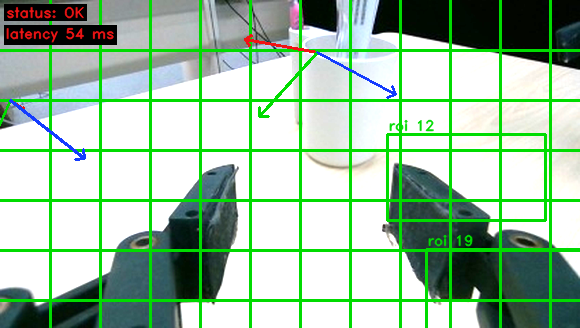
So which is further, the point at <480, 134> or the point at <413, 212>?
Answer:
point at <480, 134>
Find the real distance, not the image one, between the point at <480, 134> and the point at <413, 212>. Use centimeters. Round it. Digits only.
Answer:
28
